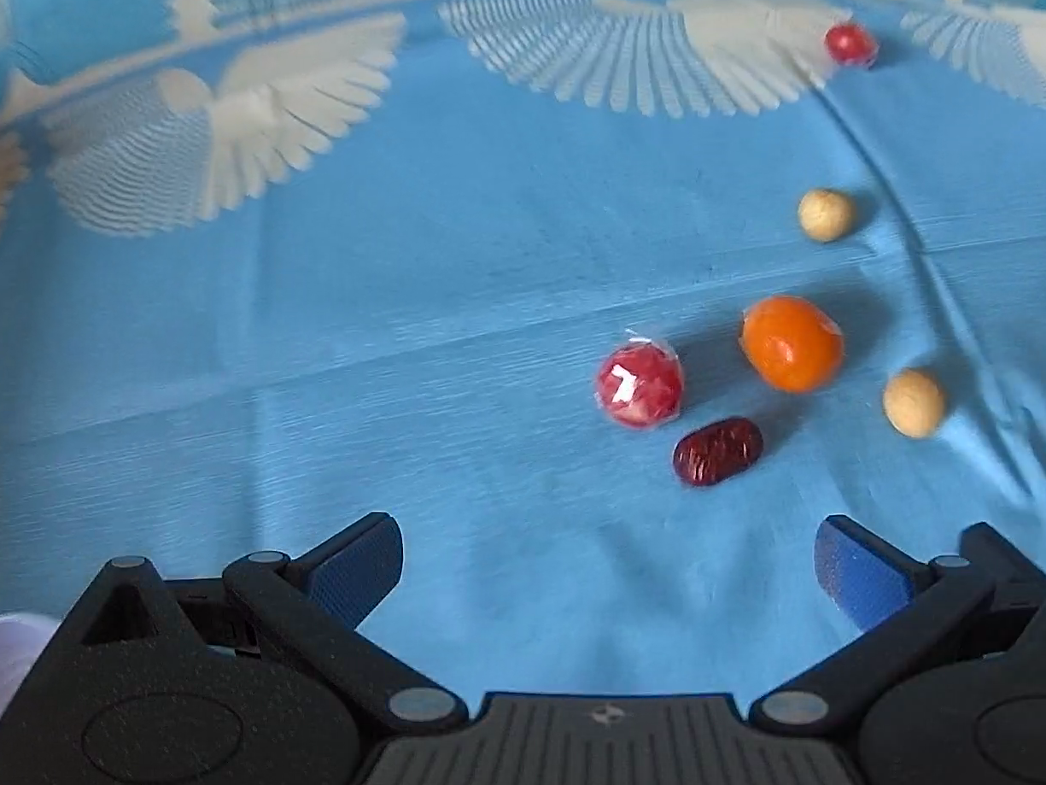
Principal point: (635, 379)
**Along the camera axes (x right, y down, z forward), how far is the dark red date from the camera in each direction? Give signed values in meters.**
(0.035, 0.029, 0.212)

